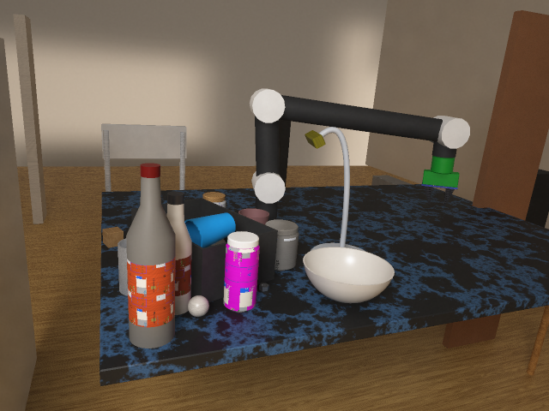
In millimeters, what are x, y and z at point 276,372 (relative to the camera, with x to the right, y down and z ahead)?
(9, 669, 1674)

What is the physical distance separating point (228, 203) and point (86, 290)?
1.136 metres

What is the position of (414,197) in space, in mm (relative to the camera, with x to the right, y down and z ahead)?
(608, -35, 1818)

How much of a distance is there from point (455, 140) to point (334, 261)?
50.8 centimetres

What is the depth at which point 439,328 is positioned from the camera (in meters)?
2.080

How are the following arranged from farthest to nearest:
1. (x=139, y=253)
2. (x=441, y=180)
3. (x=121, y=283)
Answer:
(x=441, y=180), (x=121, y=283), (x=139, y=253)

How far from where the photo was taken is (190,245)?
2.546 ft

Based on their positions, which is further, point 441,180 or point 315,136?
point 441,180

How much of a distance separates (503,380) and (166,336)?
1.603 meters

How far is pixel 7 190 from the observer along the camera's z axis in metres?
1.283

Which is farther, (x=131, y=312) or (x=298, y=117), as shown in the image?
(x=298, y=117)

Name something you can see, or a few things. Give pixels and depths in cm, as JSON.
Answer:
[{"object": "block", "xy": [112, 236], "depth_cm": 106.7}, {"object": "cup", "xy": [210, 229], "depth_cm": 88.4}, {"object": "bottle", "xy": [151, 267], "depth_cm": 65.3}, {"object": "bowl", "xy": [347, 271], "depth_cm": 98.7}]

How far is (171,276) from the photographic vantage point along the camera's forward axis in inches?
26.85

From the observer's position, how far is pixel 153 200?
0.647m

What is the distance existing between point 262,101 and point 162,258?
55.9cm

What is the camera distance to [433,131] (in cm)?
116.5

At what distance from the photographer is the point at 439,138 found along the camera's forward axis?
1.171 m

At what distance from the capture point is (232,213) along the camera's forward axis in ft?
3.409
